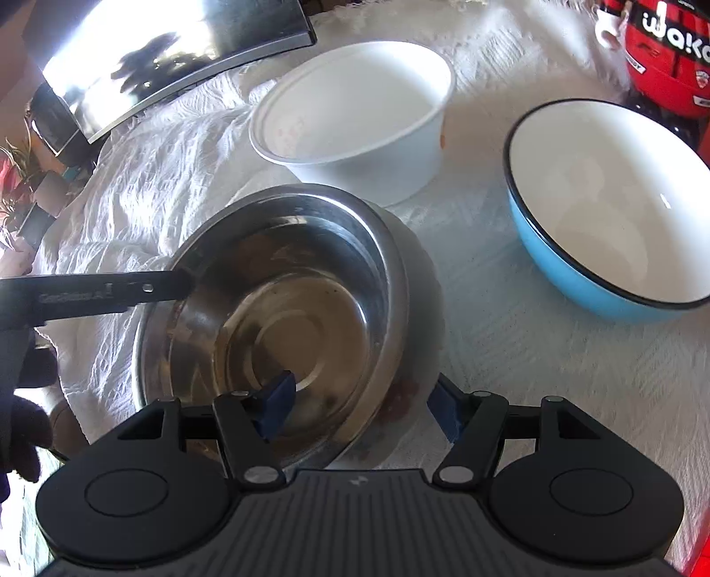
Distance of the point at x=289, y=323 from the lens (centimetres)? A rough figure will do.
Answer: 17 centimetres.
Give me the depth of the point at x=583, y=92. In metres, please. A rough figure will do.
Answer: 0.21 metres.
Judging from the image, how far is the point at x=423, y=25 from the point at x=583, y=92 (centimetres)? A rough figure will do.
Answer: 18 centimetres.
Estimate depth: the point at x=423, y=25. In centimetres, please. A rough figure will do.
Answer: 26 centimetres.
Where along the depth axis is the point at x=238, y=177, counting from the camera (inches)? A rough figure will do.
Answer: 11 inches.
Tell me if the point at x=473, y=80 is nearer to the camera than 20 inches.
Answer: Yes.
